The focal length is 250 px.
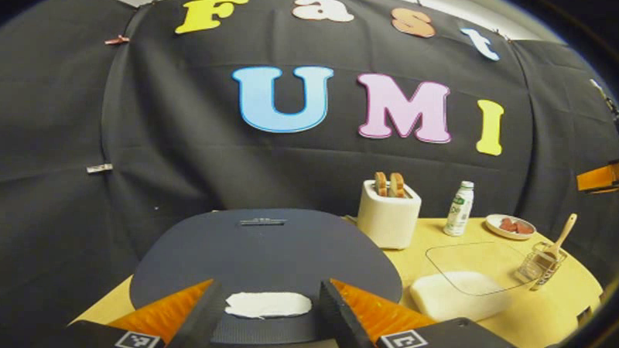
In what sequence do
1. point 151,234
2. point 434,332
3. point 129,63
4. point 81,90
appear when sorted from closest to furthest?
point 434,332 → point 81,90 → point 129,63 → point 151,234

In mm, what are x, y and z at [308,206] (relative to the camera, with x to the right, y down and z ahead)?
(-3, 135, 910)

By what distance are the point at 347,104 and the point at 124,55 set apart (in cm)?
89.5

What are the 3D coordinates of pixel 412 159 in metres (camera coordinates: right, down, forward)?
(0.378, -0.066, 0.852)

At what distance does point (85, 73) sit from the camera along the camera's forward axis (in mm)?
553

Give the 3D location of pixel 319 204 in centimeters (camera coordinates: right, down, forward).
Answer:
(3.7, 12.7, 90.4)

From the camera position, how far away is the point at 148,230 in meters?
0.839

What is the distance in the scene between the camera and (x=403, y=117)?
816 mm

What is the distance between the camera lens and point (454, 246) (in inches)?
23.57

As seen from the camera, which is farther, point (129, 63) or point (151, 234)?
point (151, 234)

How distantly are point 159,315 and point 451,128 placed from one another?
3.241 ft

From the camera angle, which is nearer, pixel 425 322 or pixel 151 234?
pixel 425 322

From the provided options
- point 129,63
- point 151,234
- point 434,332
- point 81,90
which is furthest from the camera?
point 151,234

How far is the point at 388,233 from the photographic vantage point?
0.575 meters

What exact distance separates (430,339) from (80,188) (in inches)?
40.58

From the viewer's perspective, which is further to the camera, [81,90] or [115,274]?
[115,274]

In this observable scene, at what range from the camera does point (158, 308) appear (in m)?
0.090

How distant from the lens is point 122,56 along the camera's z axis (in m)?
0.666

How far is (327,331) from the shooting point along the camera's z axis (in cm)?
12.6

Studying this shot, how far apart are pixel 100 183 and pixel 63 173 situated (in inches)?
7.66

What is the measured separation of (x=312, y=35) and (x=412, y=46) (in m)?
0.368

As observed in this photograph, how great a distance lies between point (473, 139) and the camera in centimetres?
80.6

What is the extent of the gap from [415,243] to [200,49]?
1009 millimetres
